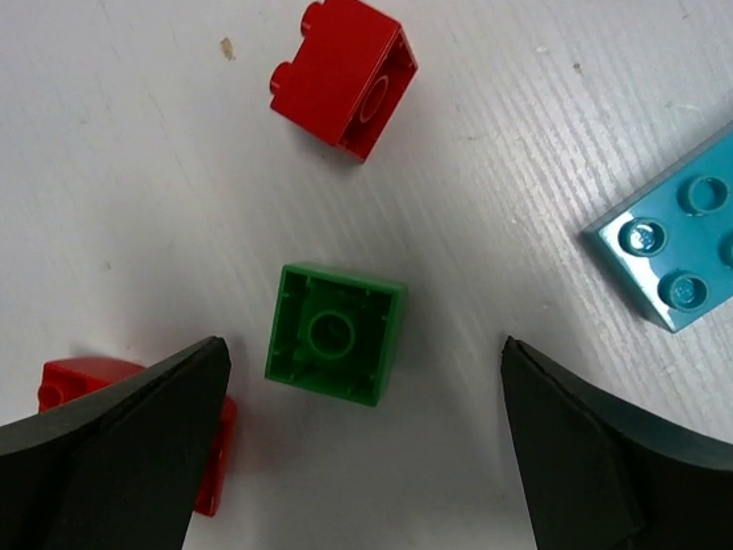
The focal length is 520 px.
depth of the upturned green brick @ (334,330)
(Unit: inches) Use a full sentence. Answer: Measured from the camera, the upturned green brick @ (334,330) is 5.7 in away.
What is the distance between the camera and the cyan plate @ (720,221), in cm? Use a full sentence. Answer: Seen from the camera, the cyan plate @ (720,221) lies at a depth of 11.7 cm.
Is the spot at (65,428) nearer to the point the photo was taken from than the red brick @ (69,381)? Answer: Yes
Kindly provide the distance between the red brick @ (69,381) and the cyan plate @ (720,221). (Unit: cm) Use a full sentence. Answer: The vector from the red brick @ (69,381) to the cyan plate @ (720,221) has a length of 18.3 cm.
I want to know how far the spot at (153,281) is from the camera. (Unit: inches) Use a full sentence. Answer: Looking through the camera, the spot at (153,281) is about 6.7 in away.
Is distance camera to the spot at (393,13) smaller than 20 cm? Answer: Yes
